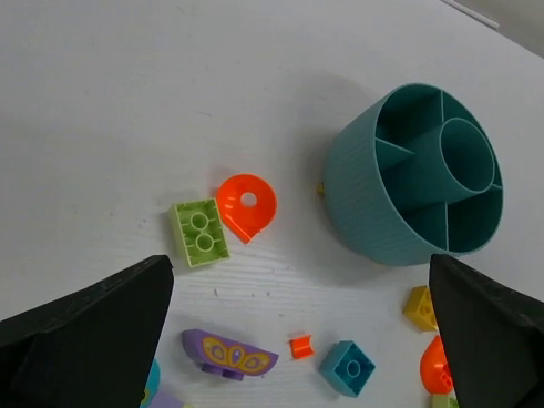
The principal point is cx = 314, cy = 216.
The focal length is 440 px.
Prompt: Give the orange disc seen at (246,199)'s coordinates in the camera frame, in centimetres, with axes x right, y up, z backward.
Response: -5.6, 1.5, -35.8

